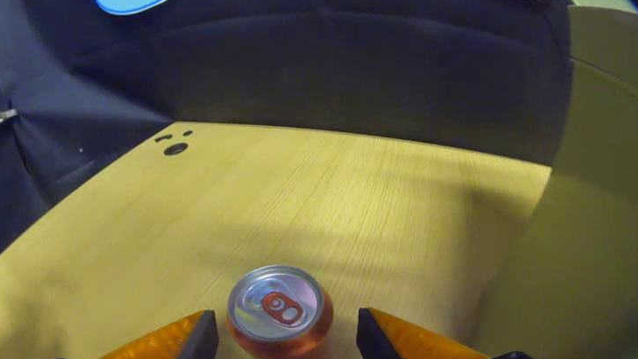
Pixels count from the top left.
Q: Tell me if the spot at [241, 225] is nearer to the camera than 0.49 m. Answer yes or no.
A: yes
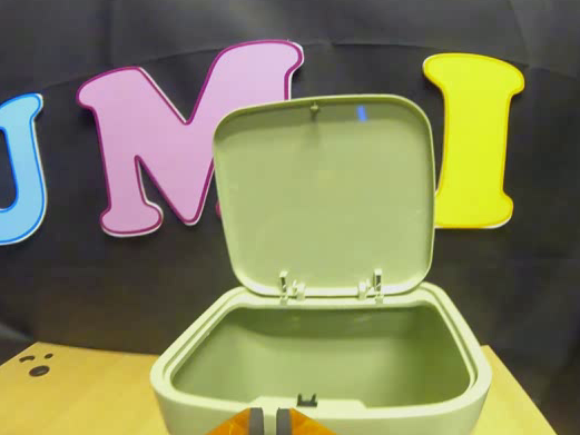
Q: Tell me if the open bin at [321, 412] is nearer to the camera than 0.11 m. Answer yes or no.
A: no
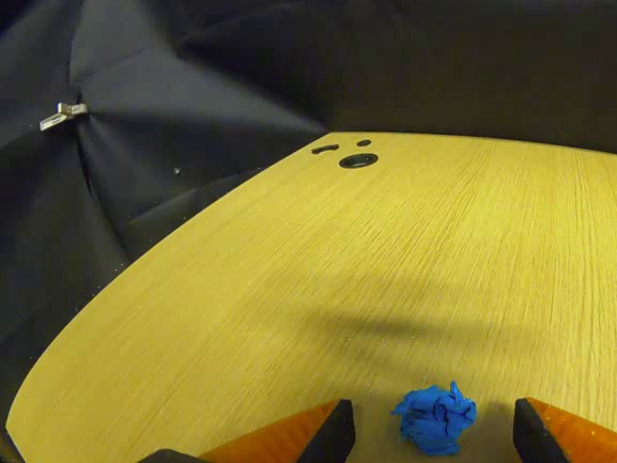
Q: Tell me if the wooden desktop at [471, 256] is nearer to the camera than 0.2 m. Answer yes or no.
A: no
